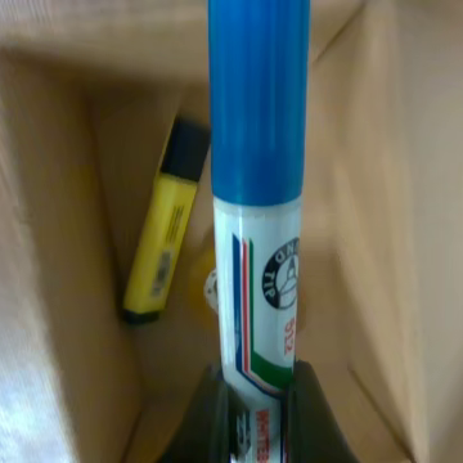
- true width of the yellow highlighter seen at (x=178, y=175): 0.022 m
